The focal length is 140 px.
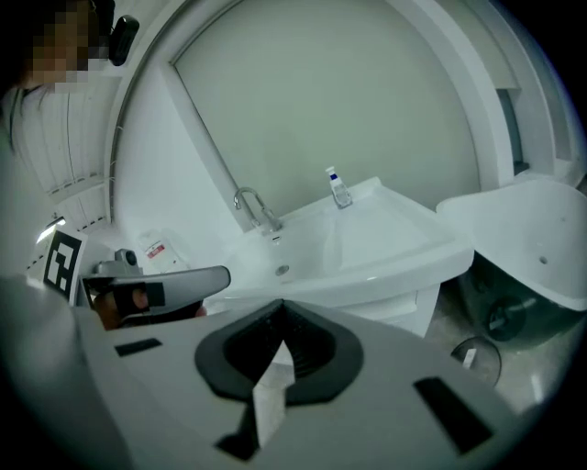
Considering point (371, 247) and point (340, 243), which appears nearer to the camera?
point (371, 247)

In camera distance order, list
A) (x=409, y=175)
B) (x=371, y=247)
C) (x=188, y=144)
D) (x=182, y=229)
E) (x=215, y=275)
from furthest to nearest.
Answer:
(x=182, y=229) → (x=188, y=144) → (x=409, y=175) → (x=371, y=247) → (x=215, y=275)

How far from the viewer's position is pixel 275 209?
2.865 ft

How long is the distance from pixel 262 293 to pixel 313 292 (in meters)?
0.108

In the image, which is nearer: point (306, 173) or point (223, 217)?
point (306, 173)

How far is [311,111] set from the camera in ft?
1.839

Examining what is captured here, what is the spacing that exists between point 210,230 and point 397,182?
3.950 ft

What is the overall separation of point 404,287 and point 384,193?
1.268 ft

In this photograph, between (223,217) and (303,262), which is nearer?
(303,262)

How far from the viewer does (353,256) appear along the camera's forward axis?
0.825 feet

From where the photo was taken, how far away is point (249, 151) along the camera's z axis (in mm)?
741

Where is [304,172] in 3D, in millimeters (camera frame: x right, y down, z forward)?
(89, -345, 718)

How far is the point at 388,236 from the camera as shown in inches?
9.27

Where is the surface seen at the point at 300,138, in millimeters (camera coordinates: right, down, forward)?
(61, -507, 639)

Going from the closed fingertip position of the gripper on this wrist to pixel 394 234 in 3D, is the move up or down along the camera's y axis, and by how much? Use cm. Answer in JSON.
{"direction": "up", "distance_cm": 5.4}

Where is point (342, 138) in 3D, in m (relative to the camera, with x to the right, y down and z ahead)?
(0.268, -0.483, 0.584)

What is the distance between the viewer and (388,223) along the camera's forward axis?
270mm

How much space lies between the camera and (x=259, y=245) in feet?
2.265

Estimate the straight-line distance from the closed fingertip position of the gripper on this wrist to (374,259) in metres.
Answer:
0.179

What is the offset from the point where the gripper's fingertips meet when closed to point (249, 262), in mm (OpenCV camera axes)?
(-201, 96, 616)

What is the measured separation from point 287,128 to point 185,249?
1.317 meters

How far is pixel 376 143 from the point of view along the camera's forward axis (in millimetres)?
547

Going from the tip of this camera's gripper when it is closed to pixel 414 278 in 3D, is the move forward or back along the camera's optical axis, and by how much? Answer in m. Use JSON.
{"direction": "forward", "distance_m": 0.037}

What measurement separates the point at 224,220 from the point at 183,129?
65.3cm

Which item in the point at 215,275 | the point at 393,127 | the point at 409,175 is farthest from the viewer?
the point at 409,175

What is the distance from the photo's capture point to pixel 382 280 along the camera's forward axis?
16.0cm

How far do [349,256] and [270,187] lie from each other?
68.8cm
